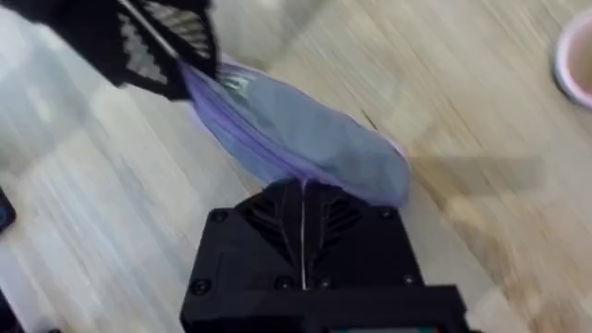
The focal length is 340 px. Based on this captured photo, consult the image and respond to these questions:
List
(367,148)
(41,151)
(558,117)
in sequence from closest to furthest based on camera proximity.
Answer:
(367,148)
(558,117)
(41,151)

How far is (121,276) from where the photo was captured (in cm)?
36.5

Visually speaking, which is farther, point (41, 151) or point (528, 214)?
point (41, 151)

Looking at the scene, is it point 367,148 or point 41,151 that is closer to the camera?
point 367,148

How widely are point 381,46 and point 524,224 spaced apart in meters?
0.200

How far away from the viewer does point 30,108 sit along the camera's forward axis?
1.265 feet

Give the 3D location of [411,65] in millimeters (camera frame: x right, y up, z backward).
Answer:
(101, 88, -307)

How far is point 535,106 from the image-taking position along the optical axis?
0.289m

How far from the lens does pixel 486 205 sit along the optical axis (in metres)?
0.297

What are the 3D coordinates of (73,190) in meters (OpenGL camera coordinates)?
(-0.252, -0.032, -0.376)

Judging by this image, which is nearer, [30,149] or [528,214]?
[528,214]

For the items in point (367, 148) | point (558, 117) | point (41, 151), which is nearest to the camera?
point (367, 148)

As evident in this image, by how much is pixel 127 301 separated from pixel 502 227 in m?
0.382

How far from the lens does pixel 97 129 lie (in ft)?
1.212

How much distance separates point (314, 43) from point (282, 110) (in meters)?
0.104

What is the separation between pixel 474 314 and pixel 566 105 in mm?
196

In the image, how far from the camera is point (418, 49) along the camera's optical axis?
0.306 meters

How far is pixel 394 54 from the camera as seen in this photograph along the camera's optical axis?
1.017 ft

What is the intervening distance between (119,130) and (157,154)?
5.2 centimetres

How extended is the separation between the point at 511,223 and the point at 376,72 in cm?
17.8

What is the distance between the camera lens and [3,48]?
1.285 ft

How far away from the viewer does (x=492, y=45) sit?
295 mm

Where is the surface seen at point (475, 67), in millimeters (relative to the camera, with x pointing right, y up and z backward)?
(155, 83, -297)
